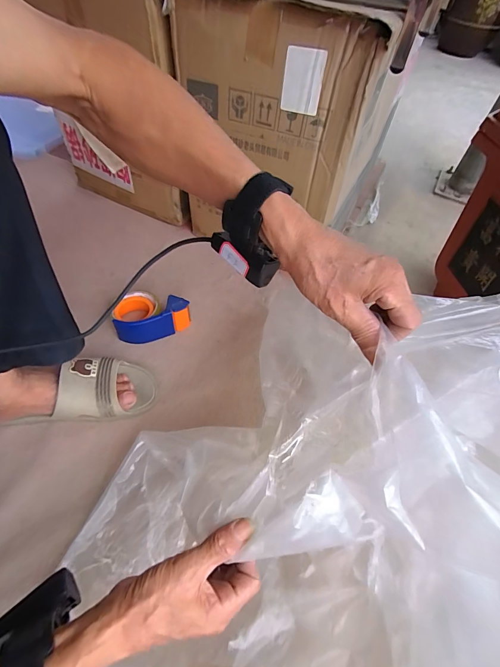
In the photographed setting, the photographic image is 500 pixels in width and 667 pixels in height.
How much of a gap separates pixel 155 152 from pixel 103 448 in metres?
0.421

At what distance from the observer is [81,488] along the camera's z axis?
0.478 m

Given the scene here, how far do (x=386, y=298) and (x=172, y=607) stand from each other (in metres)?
0.302

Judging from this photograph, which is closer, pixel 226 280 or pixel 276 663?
pixel 276 663

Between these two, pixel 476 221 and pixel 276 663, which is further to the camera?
pixel 476 221

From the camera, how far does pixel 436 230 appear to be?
925 millimetres

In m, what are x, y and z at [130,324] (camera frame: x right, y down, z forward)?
(-0.210, -0.016, 0.597)

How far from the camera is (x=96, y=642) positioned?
0.255 metres

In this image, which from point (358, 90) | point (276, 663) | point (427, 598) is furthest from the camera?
point (358, 90)

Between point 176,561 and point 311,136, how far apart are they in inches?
23.83

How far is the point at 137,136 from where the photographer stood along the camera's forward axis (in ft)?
0.969

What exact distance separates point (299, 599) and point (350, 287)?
38.6cm

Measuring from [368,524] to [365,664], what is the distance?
21.9 cm

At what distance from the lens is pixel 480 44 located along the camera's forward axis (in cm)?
200.1

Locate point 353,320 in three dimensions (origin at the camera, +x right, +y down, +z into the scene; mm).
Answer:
(86, -11, 284)

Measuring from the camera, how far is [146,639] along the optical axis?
0.264 meters

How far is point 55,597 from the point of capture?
307 mm

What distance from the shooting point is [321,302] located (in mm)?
284

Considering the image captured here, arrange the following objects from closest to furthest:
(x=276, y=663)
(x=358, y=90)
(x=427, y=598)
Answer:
1. (x=276, y=663)
2. (x=427, y=598)
3. (x=358, y=90)

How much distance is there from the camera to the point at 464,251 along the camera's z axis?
0.629 meters

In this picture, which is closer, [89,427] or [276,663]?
[276,663]

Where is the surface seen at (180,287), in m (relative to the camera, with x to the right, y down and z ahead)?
(-0.153, -0.099, 0.744)

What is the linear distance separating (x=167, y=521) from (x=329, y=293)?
0.385 meters
